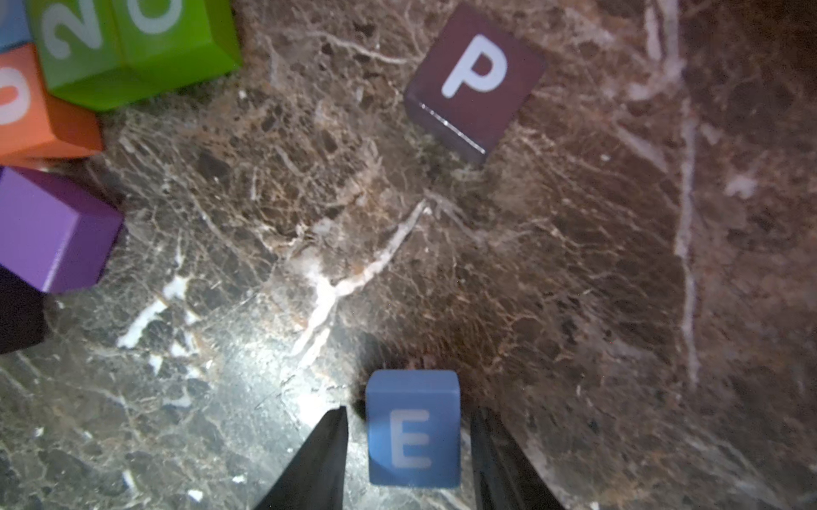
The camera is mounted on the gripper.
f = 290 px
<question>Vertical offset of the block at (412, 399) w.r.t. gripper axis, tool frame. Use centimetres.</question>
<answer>up by 1.4 cm</answer>
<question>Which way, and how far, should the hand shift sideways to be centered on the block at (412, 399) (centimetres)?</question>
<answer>right by 0.2 cm</answer>
